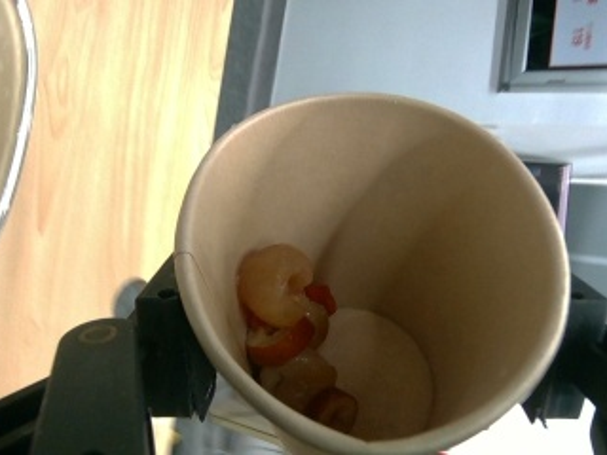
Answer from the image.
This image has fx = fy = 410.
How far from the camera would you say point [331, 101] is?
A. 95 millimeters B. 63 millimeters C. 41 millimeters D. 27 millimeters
A.
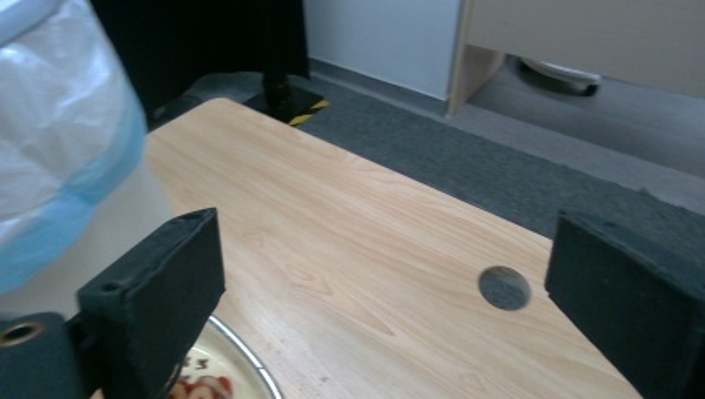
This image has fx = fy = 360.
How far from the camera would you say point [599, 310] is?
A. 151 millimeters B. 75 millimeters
B.
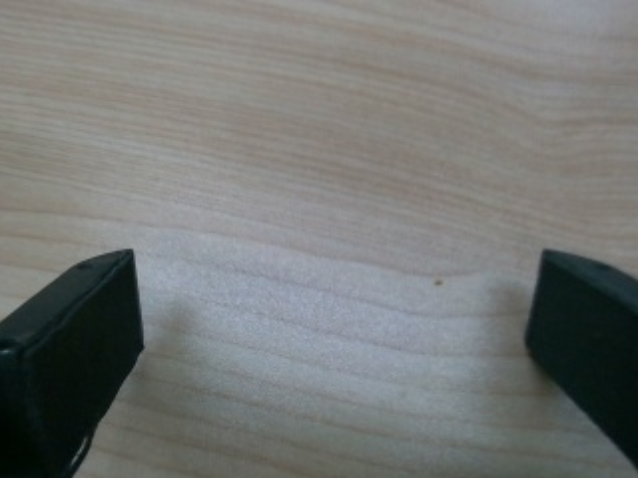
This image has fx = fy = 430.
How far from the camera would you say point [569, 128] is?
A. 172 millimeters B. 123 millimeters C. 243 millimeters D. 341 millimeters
B.
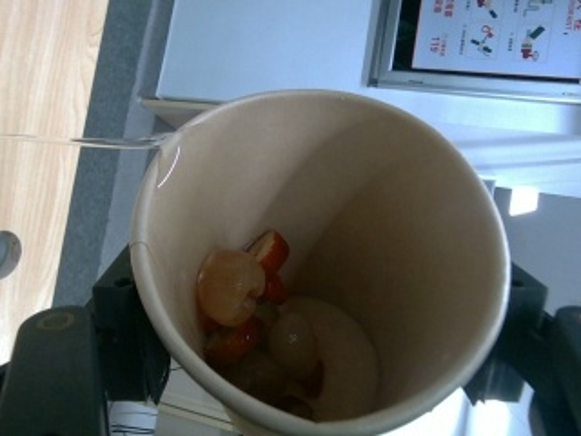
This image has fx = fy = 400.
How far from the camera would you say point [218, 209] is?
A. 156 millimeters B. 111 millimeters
B.
